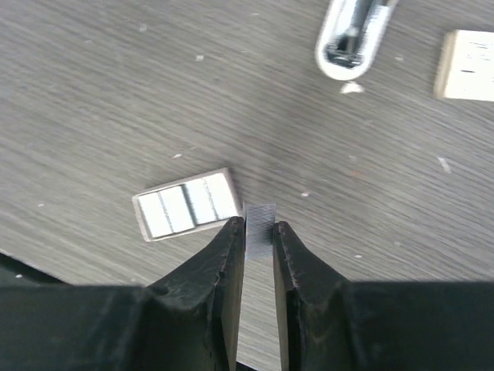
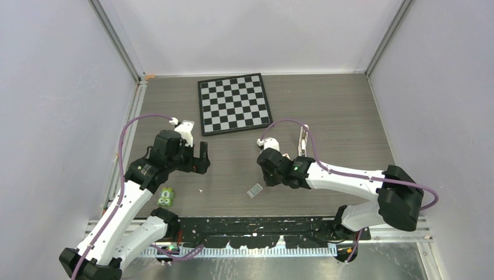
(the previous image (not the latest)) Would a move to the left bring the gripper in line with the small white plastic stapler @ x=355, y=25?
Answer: Nope.
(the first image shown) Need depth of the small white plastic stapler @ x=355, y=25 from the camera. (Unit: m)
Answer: Looking through the camera, the small white plastic stapler @ x=355, y=25 is about 0.162 m away.
